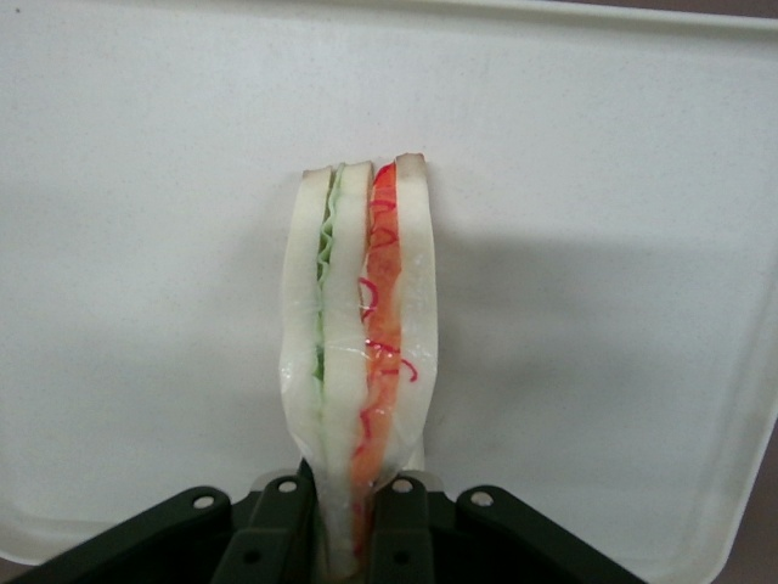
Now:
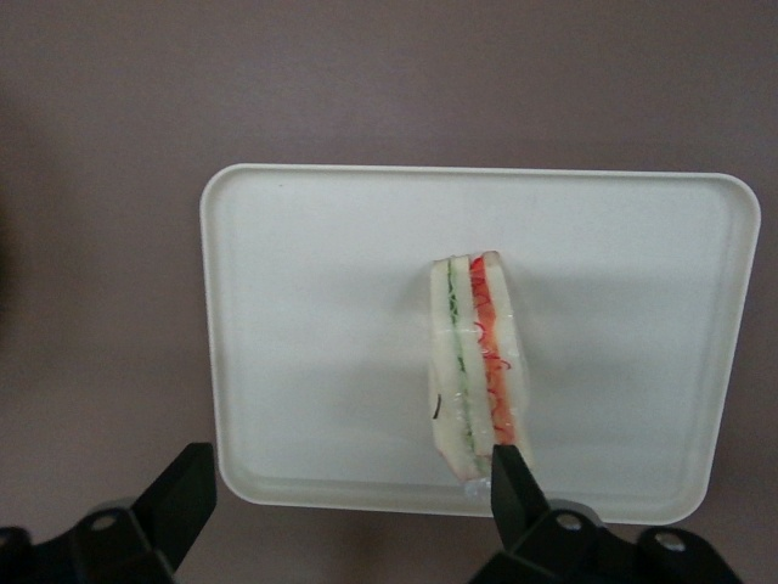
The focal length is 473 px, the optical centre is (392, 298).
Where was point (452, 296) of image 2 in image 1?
[328, 231]
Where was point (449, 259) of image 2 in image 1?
[332, 169]
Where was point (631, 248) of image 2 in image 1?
[647, 166]
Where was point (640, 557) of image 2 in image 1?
on the gripper
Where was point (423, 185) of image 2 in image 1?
[285, 26]
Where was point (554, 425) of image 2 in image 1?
[502, 453]
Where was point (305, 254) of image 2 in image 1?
[78, 150]
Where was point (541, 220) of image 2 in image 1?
[495, 106]
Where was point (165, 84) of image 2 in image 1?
out of view
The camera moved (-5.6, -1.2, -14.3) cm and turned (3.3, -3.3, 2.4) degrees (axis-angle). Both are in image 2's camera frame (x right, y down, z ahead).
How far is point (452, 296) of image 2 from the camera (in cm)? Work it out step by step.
Match in image 1: (328, 231)
Lens distortion: small
Without the rotation = (328, 231) rotated by (-3.3, 3.3, -2.4) degrees = (354, 261)
Parallax in x = 354 - 452 = -98 px
Pixels from centre = 354 - 392 = -38 px
Depth = (focal length · move right - pixels from centre · move ahead) / parallax = (473 · (-5.6) - (-38) · (-14.3)) / (-98) = (-2648.8 - 543.4) / (-98) = -3192.2 / (-98) = 32.6 cm
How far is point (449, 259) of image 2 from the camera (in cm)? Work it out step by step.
Match in image 1: (332, 169)
Lens distortion: small
Without the rotation = (332, 169) rotated by (-3.3, 3.3, -2.4) degrees = (355, 201)
Parallax in x = 355 - 449 = -94 px
Pixels from centre = 355 - 392 = -37 px
Depth = (focal length · move right - pixels from centre · move ahead) / parallax = (473 · (-5.6) - (-37) · (-14.3)) / (-94) = (-2648.8 - 529.1) / (-94) = -3177.9 / (-94) = 33.8 cm
